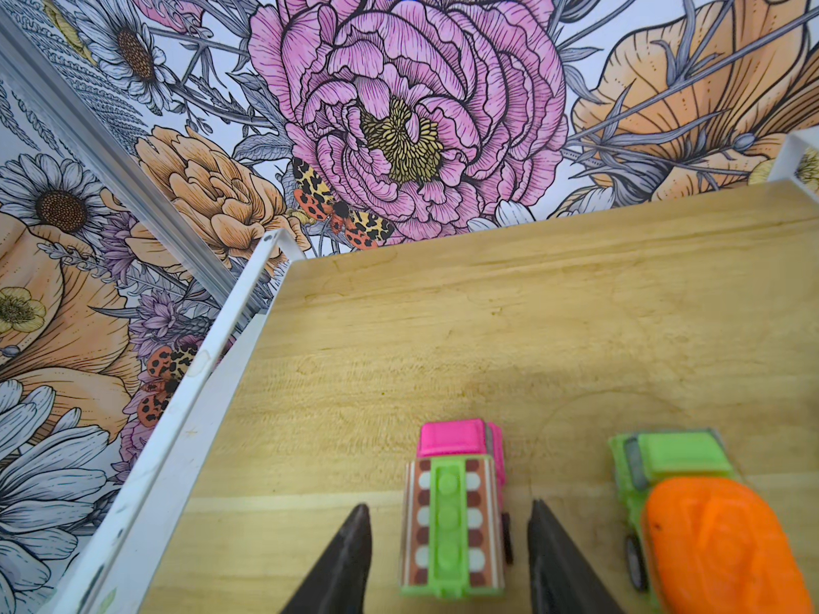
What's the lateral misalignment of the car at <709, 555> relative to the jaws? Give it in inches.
Right by 2 in.
